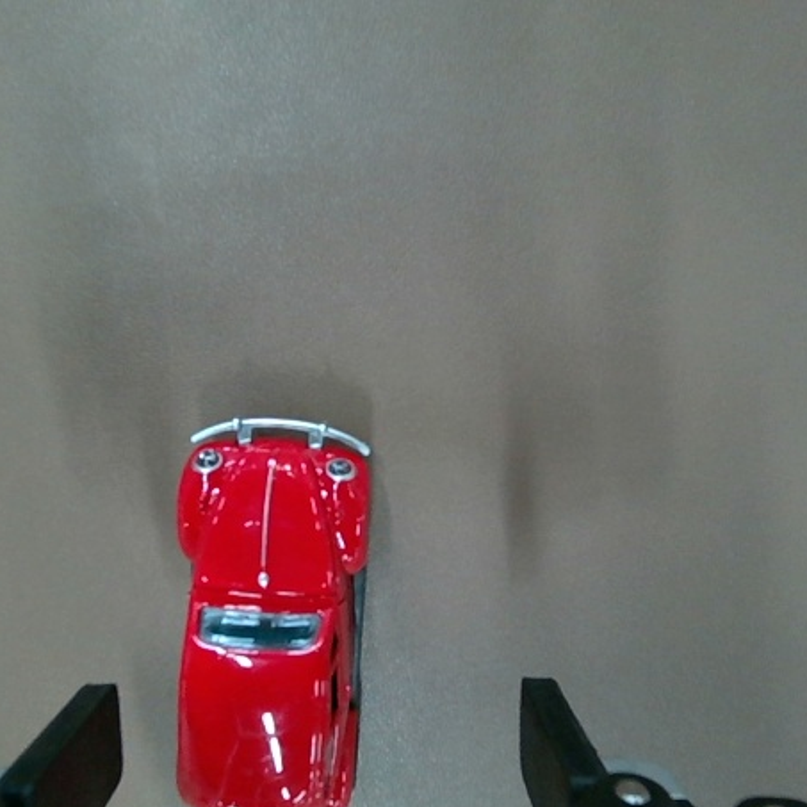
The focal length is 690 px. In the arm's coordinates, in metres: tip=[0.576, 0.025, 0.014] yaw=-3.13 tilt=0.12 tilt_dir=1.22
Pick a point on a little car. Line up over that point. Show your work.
Little car: at (264, 645)
Going straight down, the gripper lands at: (323, 696)
Gap right in the picture: about -0.011 m
Gap up in the picture: about 0.021 m
Picture right, in the arm's axes = (cos(yaw), sin(yaw)) = (cos(-3.13), sin(-3.13)) = (-1.000, -0.012)
Picture up, in the arm's axes = (-sin(yaw), cos(yaw)) = (0.012, -1.000)
Move = gap right * picture right + gap up * picture up = -0.011 * (-1.000, -0.012) + 0.021 * (0.012, -1.000) = (0.011, -0.021) m
New position = tip + move = (0.576, 0.025) + (0.011, -0.021) = (0.587, 0.004) m
Length of the move = sqrt(0.011^2 + (-0.021)^2) = 0.024 m
Lined up before the move (within 0.02 m)? 0.024 >= 0.02, so no
